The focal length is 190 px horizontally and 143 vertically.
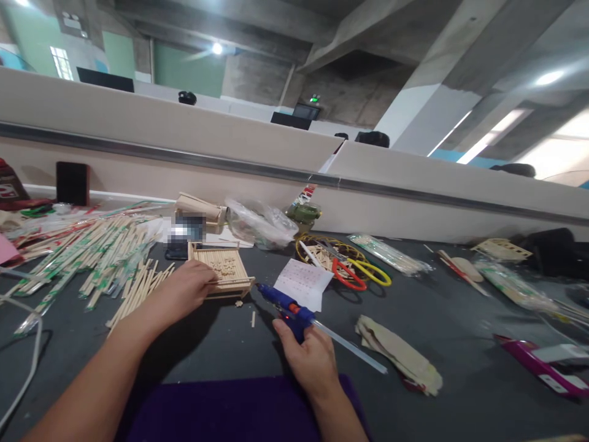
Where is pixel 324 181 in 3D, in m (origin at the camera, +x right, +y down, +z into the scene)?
(0.083, -0.152, 0.601)

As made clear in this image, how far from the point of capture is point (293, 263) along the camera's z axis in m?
0.481

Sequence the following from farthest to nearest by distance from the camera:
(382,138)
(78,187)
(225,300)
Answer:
(382,138), (78,187), (225,300)

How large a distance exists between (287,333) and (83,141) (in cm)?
65.9

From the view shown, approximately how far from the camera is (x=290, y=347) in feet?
0.887

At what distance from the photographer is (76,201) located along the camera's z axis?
0.430 m

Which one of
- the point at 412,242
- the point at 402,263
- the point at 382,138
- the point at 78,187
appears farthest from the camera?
the point at 382,138

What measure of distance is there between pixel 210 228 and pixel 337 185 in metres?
0.417

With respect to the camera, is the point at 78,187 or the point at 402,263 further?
the point at 402,263

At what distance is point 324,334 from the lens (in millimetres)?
281

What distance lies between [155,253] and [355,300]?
508mm

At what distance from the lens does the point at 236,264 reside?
406 millimetres

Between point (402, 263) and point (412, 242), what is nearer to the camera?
point (402, 263)

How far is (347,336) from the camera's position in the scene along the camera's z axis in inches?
15.99

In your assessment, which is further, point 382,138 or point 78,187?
point 382,138

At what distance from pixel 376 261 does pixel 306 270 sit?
32.7 centimetres

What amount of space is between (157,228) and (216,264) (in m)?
0.261

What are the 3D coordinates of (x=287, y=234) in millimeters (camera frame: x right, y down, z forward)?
(-20, 50, 554)

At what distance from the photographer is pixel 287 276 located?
49.1 cm

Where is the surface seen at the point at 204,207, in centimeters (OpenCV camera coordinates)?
(-24.8, -5.2, 50.3)

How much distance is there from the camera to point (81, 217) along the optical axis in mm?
415

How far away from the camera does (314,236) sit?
0.665 m

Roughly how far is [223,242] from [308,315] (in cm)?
34.4
